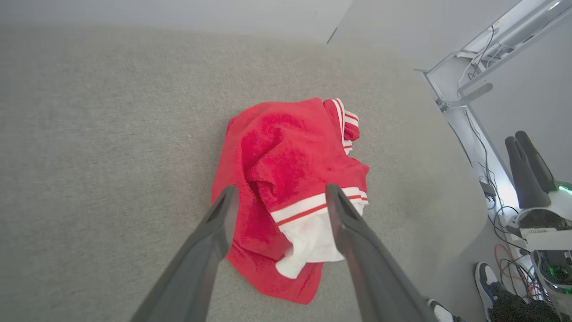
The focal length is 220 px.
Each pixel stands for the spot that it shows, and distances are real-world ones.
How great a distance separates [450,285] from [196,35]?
1.183 meters

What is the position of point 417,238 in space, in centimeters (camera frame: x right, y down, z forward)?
(21.2, 13.7, 34.8)

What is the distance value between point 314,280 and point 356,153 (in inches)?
7.74

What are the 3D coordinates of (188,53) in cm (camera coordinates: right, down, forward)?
(-13.8, -14.3, 31.1)

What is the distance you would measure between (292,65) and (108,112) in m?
0.274

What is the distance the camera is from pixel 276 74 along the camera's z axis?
0.355 m

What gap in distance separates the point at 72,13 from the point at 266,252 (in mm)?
540

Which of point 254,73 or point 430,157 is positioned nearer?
point 254,73

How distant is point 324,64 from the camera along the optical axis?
419 millimetres

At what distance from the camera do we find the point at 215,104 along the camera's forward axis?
28.6 centimetres

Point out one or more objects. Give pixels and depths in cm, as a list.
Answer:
- garment (286, 161): 19.2 cm

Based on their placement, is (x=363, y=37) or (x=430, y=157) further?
(x=363, y=37)

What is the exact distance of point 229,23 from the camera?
53.3 cm

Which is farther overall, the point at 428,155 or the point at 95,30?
the point at 428,155

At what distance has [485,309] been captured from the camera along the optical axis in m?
0.856

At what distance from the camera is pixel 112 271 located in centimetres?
18.4

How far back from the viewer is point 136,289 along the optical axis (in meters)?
0.187

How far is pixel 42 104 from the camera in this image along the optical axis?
214mm
